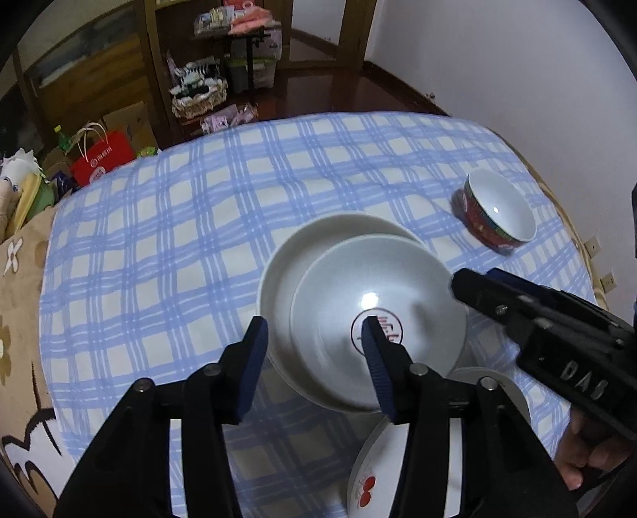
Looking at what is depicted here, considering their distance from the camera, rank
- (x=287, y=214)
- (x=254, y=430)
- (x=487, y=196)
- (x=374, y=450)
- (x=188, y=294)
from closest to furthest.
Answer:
(x=374, y=450)
(x=254, y=430)
(x=188, y=294)
(x=287, y=214)
(x=487, y=196)

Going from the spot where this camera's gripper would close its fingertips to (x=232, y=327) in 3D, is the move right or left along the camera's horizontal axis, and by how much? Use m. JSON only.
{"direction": "left", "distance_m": 0.068}

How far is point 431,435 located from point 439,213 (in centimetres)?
25.4

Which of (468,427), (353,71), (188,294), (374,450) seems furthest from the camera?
(353,71)

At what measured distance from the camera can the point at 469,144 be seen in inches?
13.31

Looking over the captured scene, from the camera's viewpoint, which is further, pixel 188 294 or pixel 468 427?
pixel 188 294

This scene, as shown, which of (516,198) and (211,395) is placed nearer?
(211,395)

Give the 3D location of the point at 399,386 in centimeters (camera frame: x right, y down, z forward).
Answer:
(2.8, 4.2, 7.0)

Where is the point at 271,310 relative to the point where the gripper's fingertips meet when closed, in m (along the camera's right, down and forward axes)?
(-0.028, -0.003, 0.021)

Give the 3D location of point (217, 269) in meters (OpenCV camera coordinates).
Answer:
(-0.089, 0.009, 0.210)

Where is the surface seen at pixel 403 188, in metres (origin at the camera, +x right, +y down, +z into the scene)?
(0.103, -0.085, 0.268)

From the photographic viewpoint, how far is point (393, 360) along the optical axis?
8.2 cm

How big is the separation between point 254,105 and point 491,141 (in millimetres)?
1121

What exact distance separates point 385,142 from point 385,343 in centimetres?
30.9

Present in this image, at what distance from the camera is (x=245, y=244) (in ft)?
0.73

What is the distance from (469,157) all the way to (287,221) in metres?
0.33

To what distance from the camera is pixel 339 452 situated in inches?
5.85

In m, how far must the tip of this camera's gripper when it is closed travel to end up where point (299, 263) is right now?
0.05

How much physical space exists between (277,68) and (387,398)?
198.8cm

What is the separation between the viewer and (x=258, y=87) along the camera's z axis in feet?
3.86

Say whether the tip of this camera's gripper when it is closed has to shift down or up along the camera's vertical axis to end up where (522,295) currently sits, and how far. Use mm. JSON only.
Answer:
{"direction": "up", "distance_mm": 18}

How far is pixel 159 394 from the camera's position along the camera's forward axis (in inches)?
2.50

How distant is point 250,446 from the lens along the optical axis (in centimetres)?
14.5

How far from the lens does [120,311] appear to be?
18.1cm

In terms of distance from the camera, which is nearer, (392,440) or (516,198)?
(392,440)

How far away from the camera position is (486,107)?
35.88 inches

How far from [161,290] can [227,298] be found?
0.07 metres
